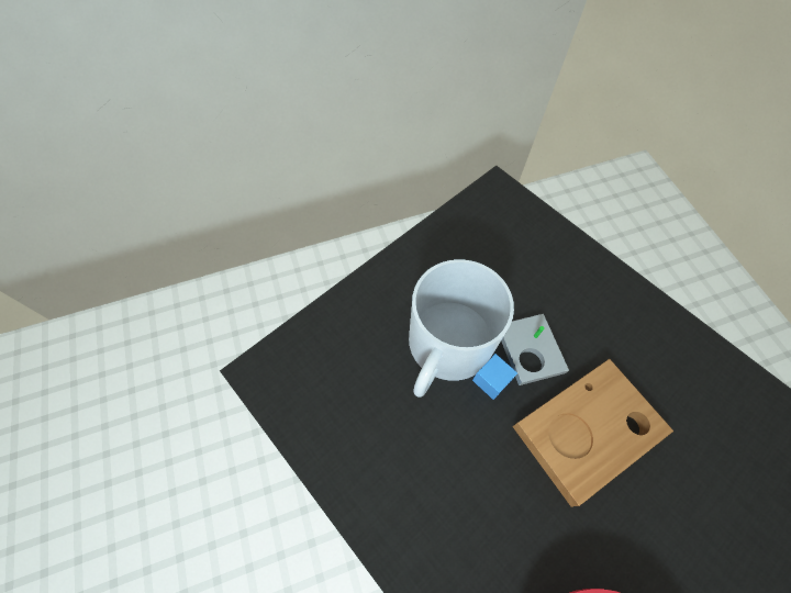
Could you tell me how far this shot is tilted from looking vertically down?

~27°

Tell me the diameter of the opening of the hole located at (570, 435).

~39 mm

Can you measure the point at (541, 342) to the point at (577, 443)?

~100 mm

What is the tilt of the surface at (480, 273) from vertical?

~1°

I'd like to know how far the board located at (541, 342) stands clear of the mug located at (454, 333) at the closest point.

~6 mm

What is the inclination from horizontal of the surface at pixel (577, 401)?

~0°

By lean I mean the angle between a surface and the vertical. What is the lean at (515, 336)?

~90°

